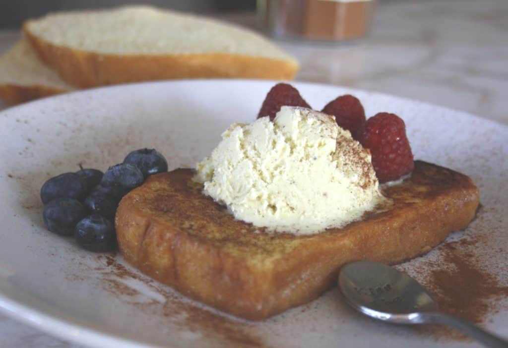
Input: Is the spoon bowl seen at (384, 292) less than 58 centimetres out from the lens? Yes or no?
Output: Yes.
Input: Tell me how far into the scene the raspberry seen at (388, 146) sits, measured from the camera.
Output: Around 28.7 centimetres.
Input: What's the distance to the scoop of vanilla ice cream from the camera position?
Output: Around 26.5 centimetres.
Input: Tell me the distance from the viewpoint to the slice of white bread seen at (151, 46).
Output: Around 42.3 centimetres.
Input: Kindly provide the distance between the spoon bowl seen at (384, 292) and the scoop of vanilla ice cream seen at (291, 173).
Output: Around 4.7 centimetres.
